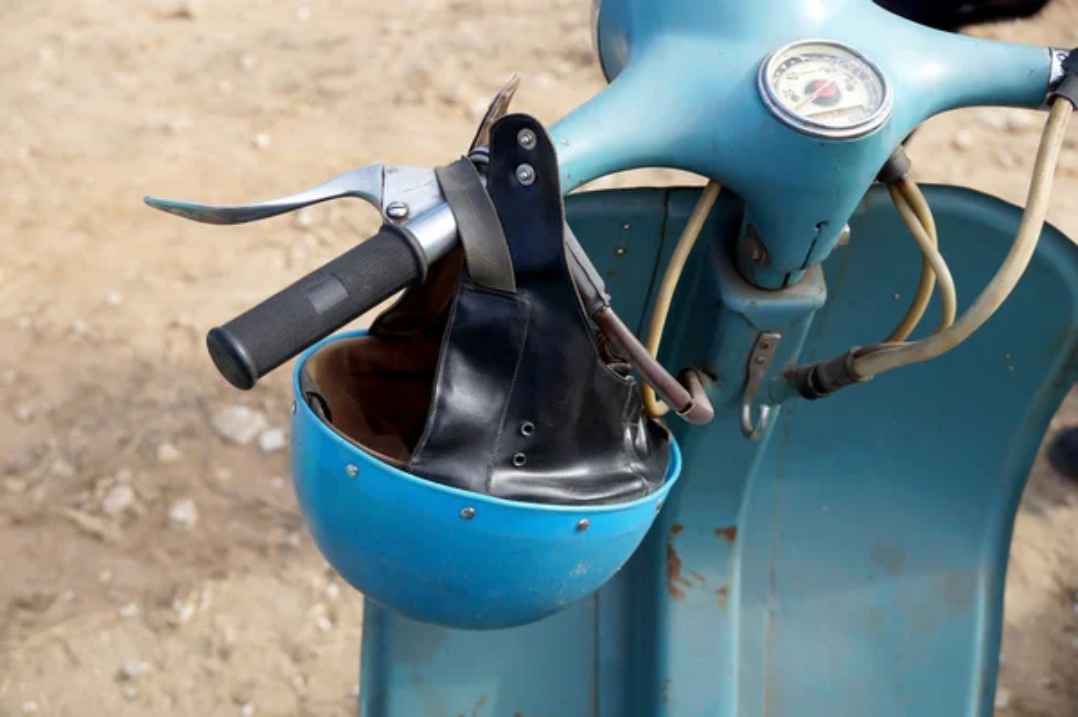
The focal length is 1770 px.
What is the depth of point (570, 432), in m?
1.077
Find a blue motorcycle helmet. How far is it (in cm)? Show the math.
Position in the image: (482, 421)
Edges: (453, 626), (521, 115)
Span in pixels = √((521 - 453)² + (626 - 115)²) = 516 px
Real span ≈ 30.8 cm
Depth = focal length · real span / span in pixels = 1770 · 30.8 / 516 = 105.7 cm
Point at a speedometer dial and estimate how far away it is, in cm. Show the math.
Position in the image: (825, 90)
Edges: (760, 70), (890, 110)
Span in pixels = √((890 - 760)² + (110 - 70)²) = 136 px
Real span ≈ 8.3 cm
Depth = focal length · real span / span in pixels = 1770 · 8.3 / 136 = 108.0 cm
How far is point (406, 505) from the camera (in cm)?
102.6
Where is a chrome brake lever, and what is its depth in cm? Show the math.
Position in the image: (358, 182)
Edges: (153, 207), (437, 185)
Span in pixels = √((437 - 153)² + (207 - 185)²) = 285 px
Real span ≈ 16.1 cm
Depth = focal length · real span / span in pixels = 1770 · 16.1 / 285 = 100.0 cm
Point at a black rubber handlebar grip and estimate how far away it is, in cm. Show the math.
Position in the image: (315, 306)
Edges: (216, 365), (417, 243)
Span in pixels = √((417 - 216)² + (365 - 243)²) = 235 px
Real span ≈ 12.5 cm
Depth = focal length · real span / span in pixels = 1770 · 12.5 / 235 = 94.1 cm
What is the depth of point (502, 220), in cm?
100.5
